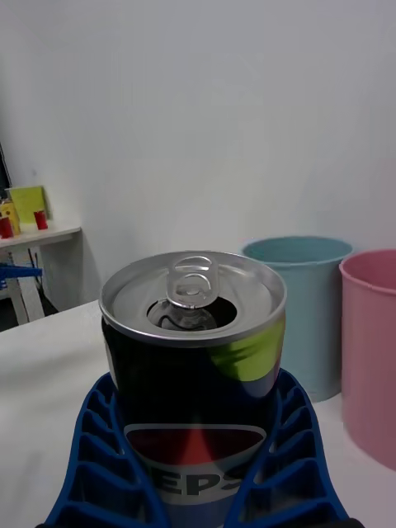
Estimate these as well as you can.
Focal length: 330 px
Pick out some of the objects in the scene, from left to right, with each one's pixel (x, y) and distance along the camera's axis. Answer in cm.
- red cup: [40, 216], 159.4 cm
- light blue plastic bin: [308, 266], 41.0 cm
- pink plastic bin: [369, 305], 33.4 cm

